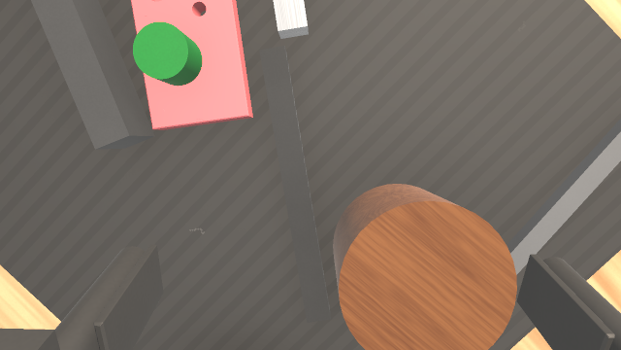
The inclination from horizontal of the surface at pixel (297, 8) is 0 deg.
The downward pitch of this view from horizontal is 85 deg.
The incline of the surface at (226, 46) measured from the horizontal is 0 deg.
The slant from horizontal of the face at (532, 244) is 0 deg.
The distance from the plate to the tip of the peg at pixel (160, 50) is 2 centimeters.
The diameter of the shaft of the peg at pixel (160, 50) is 2 centimeters.
